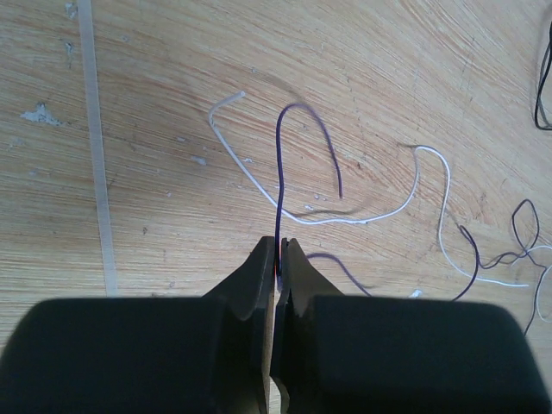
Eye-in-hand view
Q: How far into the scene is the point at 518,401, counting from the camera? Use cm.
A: 2.8
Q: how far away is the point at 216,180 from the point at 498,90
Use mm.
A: 303
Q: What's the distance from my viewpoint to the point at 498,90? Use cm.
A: 32.4
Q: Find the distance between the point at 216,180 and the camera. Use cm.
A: 17.7
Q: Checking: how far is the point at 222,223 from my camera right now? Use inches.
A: 7.2
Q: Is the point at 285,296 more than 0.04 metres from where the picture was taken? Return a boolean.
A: True
